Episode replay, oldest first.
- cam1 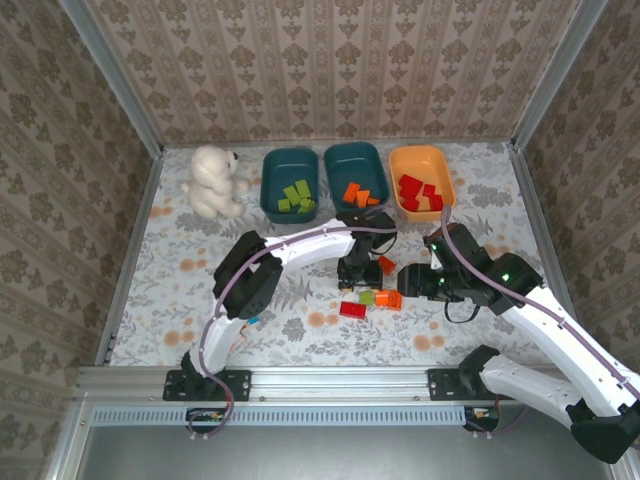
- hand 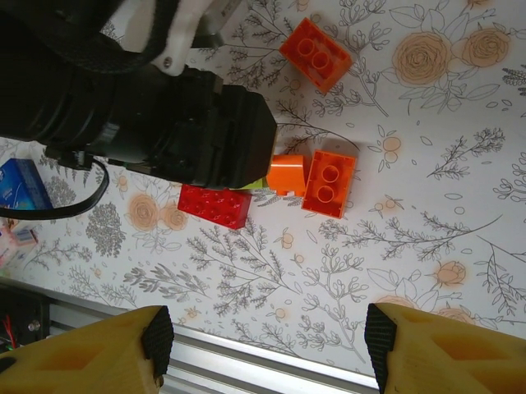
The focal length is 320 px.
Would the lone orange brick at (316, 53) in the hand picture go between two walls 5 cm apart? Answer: yes
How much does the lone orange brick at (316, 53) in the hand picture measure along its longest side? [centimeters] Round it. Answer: 5 cm
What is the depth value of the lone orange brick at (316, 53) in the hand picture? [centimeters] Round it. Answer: 24 cm
